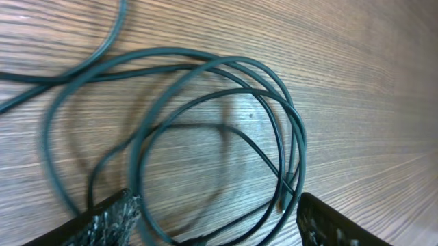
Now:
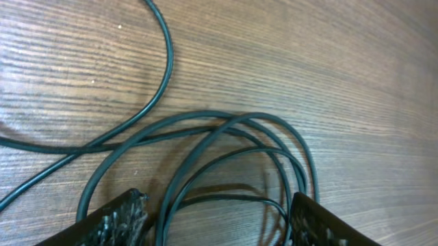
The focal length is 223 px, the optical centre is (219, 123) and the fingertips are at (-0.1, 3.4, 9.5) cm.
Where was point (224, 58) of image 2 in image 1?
[184, 0]
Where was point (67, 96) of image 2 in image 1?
out of view
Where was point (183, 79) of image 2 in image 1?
[138, 21]
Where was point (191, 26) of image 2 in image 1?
out of view
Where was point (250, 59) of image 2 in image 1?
[214, 2]
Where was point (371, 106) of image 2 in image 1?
[339, 60]
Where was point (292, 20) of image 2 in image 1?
out of view
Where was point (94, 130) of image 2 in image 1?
[34, 75]
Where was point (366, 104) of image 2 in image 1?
[335, 58]
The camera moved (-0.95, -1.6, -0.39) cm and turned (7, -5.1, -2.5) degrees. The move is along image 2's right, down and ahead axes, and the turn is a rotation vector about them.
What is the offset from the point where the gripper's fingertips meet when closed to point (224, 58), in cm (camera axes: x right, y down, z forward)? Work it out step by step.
Same point in image 1: (184, 0)
Lens distortion: small
Without the rotation = (184, 0) rotated by (-7, 5.1, 2.5) degrees = (210, 33)
Disparity in y = 33 - 58 = -25 px
Pixels from centre = 33 - 123 = -90 px
Depth = (focal length * move down - pixels from centre * move ahead) / disparity = (223 * (-1.6) - (-90) * (-0.39)) / (-25) = (-356.8 - 35.1) / (-25) = -391.9 / (-25) = 15.7 cm
Right of the camera = (x - centre x) * depth / focal length = (224 - 219) * 15.7 / 223 = 0.4 cm
Down from the camera = (y - centre y) * depth / focal length = (58 - 123) * 15.7 / 223 = -4.6 cm
Offset = (right, down, depth) - fingertips = (0.4, -4.6, 15.7) - (-0.1, 3.4, 9.5) = (0.5, -8.0, 6.2) cm
Between the fingers? no
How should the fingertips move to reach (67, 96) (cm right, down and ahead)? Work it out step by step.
Same point in image 1: out of view, so can't triangulate
Estimated depth ≈ 10.7 cm
Right of the camera = (x - centre x) * depth / focal length = (67 - 219) * 10.7 / 223 = -7.3 cm
Down from the camera = (y - centre y) * depth / focal length = (96 - 123) * 10.7 / 223 = -1.3 cm
Offset = (right, down, depth) - fingertips = (-7.3, -1.3, 10.7) - (-0.1, 3.4, 9.5) = (-7.2, -4.7, 1.2) cm
Between the fingers? no
